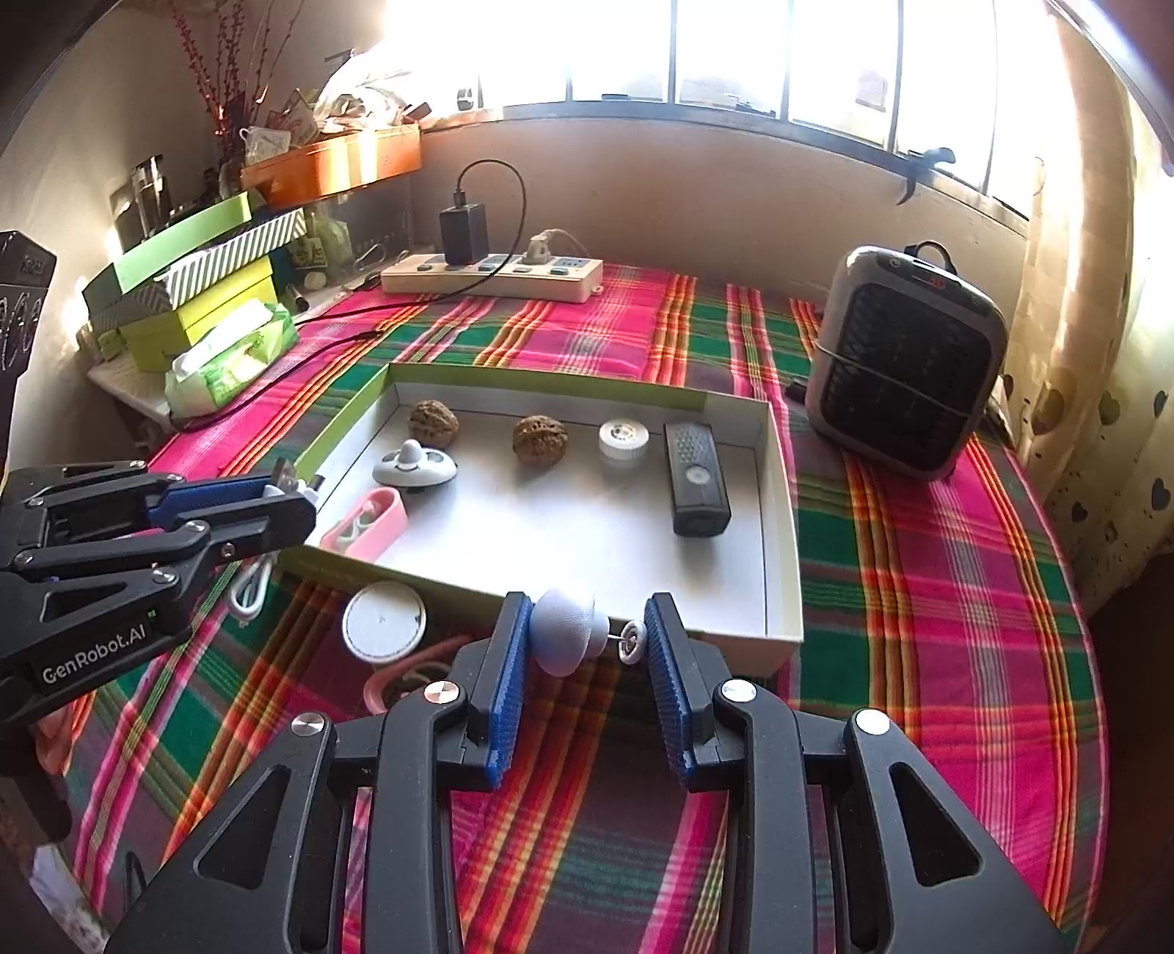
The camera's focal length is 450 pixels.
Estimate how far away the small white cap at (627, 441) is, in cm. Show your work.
Actual size ≈ 2.6 cm
Edges: (599, 441), (648, 441)
Size in pixels = 648 − 599 = 49 px
Depth = focal length × actual size / size in pixels = 450 × 2.6 / 49 = 23.9 cm
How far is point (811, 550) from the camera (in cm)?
21.1
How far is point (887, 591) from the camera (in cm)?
19.0
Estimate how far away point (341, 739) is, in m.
0.067
